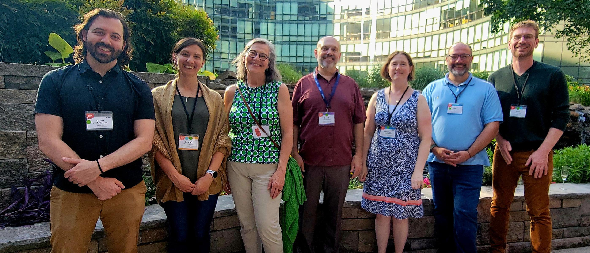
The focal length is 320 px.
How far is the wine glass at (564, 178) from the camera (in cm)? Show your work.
Endpoints: (564, 166), (564, 190)
Actual span ≈ 26.9 cm
Apparent span = 190 − 166 = 24 px
Distance from the camera = focal length × actual span / apparent span = 320 × 26.9 / 24 = 358.7 cm
